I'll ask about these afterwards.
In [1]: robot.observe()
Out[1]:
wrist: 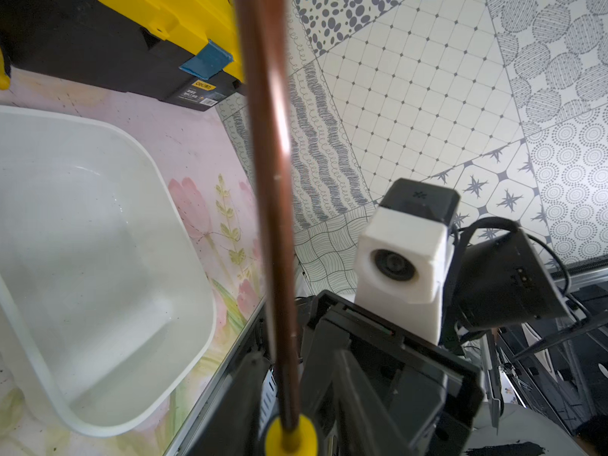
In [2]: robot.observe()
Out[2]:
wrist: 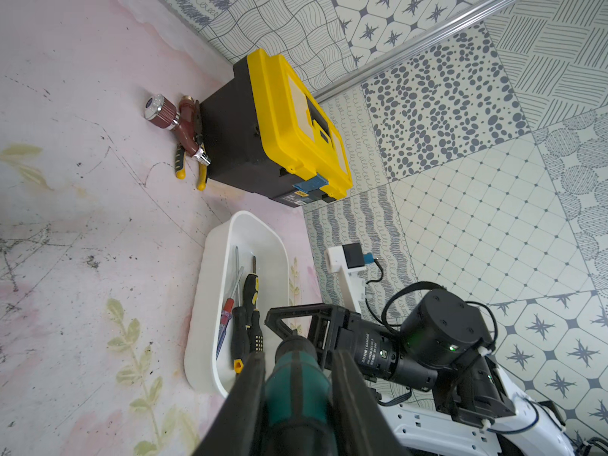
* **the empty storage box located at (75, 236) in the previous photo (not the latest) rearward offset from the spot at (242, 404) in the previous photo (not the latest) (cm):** 18.1
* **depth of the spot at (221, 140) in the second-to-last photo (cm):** 59.9
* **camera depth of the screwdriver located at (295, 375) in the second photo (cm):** 7.7
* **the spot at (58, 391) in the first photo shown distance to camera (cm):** 16.1
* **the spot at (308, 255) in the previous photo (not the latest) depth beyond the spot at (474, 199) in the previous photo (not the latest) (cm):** 15.1
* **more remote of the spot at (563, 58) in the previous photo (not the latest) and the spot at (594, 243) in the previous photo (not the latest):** spot at (594, 243) in the previous photo (not the latest)
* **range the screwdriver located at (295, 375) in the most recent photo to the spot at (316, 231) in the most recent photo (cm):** 80.0
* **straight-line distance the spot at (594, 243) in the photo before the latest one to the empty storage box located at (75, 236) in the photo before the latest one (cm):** 95.9
